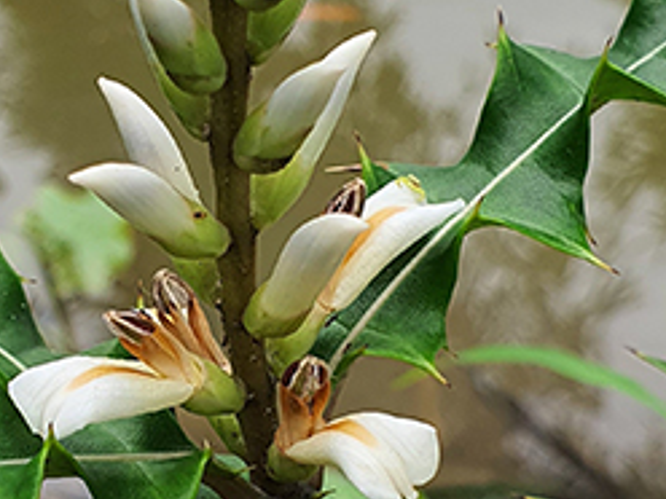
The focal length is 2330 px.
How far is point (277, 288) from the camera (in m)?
0.270
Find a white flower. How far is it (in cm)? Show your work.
Location: (138, 374)
Endpoints: (20, 411), (216, 339)
Size in the image = √((216 − 20)² + (411 − 339)²) = 209 px
True size ≈ 2.4 cm
Distance = focal length × true size / size in the image = 2330 × 2.4 / 209 = 26.8 cm
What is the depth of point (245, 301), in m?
0.268
